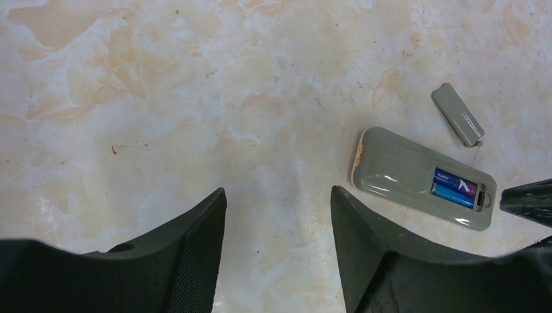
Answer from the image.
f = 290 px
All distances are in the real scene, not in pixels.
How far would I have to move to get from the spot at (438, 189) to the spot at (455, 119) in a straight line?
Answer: approximately 74 mm
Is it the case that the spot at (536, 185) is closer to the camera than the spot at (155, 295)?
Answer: no
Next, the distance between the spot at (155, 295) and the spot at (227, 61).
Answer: approximately 164 mm
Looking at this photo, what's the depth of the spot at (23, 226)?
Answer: approximately 157 mm
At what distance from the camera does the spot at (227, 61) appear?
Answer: approximately 196 mm
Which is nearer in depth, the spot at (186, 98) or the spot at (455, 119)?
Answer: the spot at (186, 98)
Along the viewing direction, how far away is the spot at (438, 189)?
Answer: approximately 217 mm
